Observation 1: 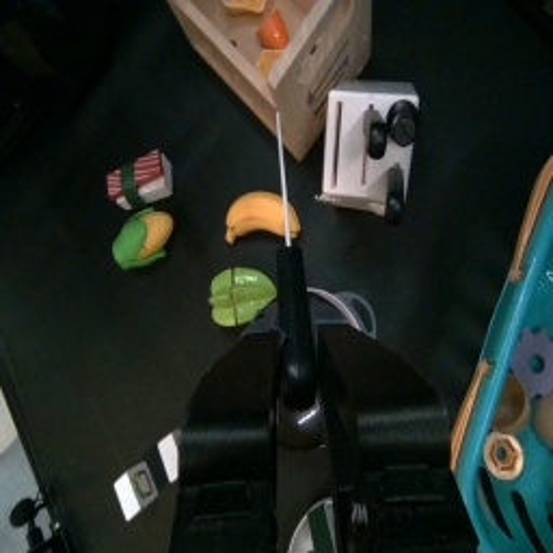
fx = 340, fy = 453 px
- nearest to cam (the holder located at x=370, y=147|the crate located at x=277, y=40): the holder
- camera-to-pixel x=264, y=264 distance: 40 centimeters
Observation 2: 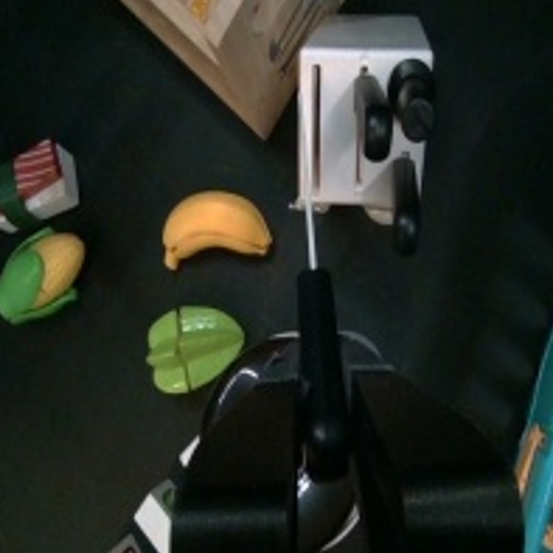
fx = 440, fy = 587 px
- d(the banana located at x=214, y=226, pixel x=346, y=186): 13 centimeters
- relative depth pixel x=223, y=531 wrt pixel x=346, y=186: -18 centimeters
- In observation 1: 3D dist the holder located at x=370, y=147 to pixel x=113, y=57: 46 centimeters
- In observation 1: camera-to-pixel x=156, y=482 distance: 41 centimeters
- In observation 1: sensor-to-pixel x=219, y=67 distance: 43 centimeters
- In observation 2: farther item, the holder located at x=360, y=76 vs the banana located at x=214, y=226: the banana
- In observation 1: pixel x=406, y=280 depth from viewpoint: 36 centimeters
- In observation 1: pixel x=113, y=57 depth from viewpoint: 51 centimeters
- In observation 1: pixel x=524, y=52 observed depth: 36 centimeters
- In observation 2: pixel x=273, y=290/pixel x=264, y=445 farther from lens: pixel x=273, y=290
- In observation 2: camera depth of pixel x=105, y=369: 39 centimeters
